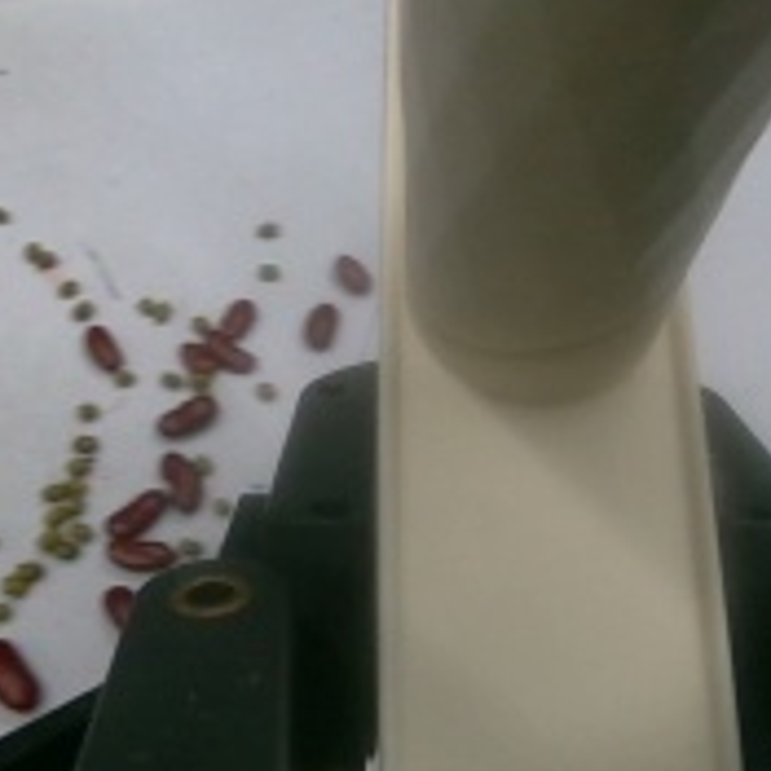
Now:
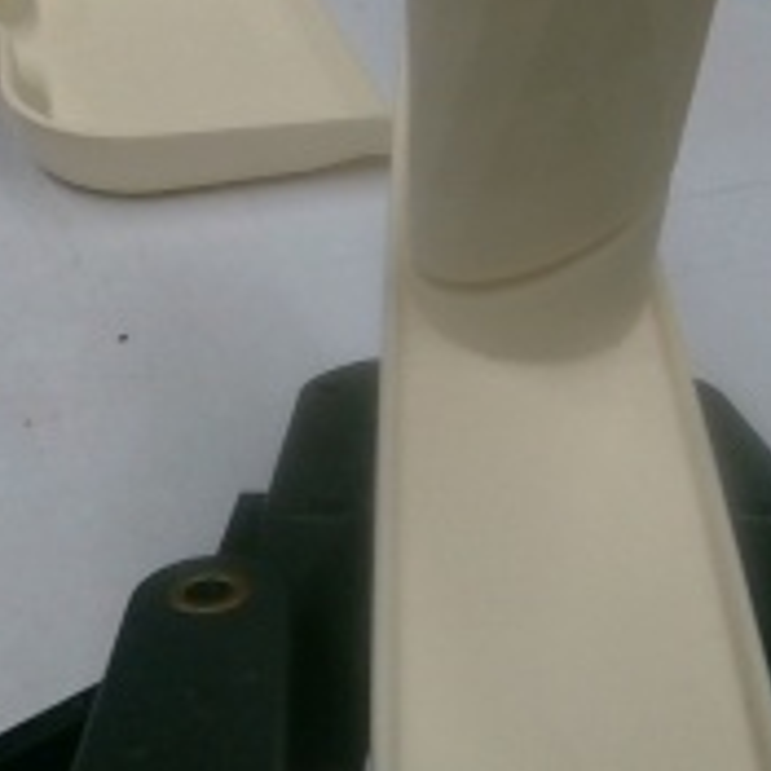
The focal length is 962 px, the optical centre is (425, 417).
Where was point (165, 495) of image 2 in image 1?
[68, 155]
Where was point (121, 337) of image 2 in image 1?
out of view
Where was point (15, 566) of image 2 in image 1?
out of view
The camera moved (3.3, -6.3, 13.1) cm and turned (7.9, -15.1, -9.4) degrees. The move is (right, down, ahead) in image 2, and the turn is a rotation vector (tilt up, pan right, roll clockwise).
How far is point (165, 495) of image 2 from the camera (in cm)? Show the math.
Match in image 1: (68, 155)
Lens distortion: small
With the camera's turn undone = (68, 155) rotated by (-7.9, 15.1, 9.4) degrees = (374, 273)
Shift in y = 273 - 495 = -222 px
Pixels from centre = 273 - 417 = -144 px
Depth = (focal length * move down - pixels from centre * move ahead) / shift = (962 * (-6.3) - (-144) * 13.1) / (-222) = (-6060.6 - (-1886.4)) / (-222) = -4174.2 / (-222) = 18.8 cm
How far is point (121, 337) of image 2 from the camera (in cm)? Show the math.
Match in image 1: out of view, so can't triangulate
Estimated depth ~ 21.4 cm
